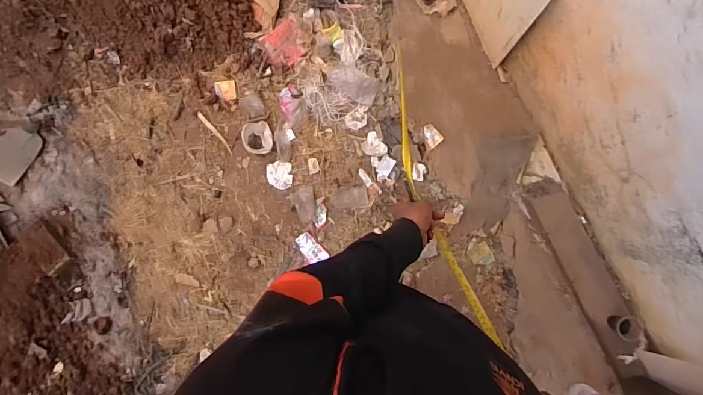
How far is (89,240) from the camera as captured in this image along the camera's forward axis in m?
1.679

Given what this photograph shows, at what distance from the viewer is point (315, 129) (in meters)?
1.607

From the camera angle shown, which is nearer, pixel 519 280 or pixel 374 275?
pixel 374 275

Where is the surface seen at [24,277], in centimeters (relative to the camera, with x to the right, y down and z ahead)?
(-137.4, 33.7, 168.2)

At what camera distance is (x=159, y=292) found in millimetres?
1641

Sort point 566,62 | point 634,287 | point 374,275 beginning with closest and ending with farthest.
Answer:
1. point 374,275
2. point 566,62
3. point 634,287

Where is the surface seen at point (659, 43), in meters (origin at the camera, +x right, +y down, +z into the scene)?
(0.600, -0.301, 0.781)

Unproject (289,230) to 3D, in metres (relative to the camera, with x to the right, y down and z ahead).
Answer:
(-0.247, 0.134, 1.604)

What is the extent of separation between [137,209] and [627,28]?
1736 mm

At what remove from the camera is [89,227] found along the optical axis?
66.39 inches

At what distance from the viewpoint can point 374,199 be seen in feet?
5.139

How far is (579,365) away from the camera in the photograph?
4.663 feet

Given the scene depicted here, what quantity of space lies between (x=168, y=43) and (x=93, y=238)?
87.4 centimetres

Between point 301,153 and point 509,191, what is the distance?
0.802 meters

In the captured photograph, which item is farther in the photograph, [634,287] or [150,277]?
[150,277]

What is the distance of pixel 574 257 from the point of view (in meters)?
1.355

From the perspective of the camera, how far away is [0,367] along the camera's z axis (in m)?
1.618

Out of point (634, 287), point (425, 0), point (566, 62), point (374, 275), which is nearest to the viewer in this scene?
point (374, 275)

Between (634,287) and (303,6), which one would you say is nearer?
(634,287)

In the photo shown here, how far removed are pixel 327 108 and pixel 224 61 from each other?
491mm

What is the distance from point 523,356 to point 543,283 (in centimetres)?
26.7

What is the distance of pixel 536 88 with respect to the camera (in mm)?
1312

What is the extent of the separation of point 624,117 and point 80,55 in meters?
2.047
